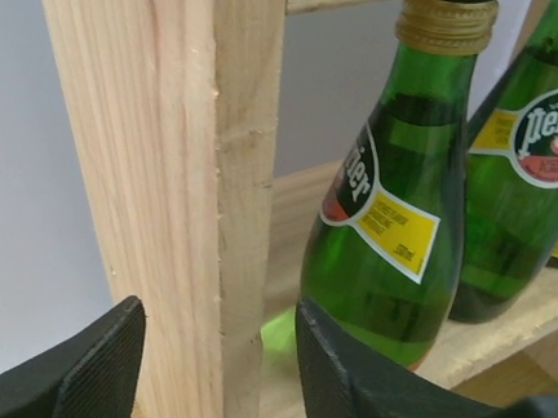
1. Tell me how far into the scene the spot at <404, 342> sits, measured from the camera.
about 21.5 centimeters
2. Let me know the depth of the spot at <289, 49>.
about 41.6 centimeters
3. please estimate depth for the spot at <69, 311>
about 44.7 centimeters
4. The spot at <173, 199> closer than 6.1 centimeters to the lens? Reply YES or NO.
NO
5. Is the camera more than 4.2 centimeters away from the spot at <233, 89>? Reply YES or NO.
YES
